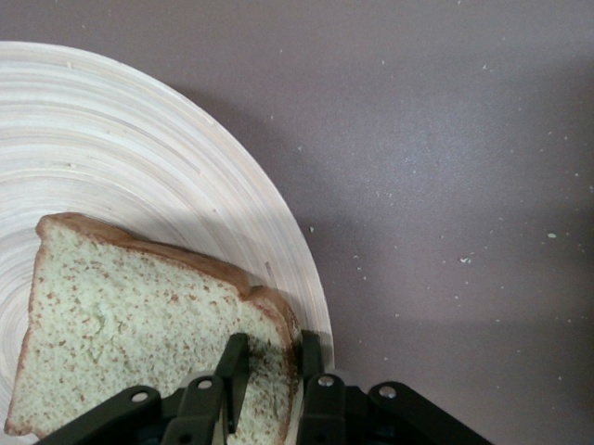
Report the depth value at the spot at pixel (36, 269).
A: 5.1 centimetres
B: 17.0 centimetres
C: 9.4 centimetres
B: 17.0 centimetres
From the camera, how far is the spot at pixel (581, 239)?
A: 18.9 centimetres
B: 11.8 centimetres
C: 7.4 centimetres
A: 18.9 centimetres
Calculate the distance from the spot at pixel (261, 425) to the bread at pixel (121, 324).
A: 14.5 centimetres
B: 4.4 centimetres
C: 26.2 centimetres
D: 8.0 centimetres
D: 8.0 centimetres
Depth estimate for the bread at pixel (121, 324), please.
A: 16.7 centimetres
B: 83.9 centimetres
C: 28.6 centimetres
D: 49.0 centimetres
A: 16.7 centimetres
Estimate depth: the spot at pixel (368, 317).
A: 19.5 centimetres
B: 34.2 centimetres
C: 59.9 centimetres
A: 19.5 centimetres
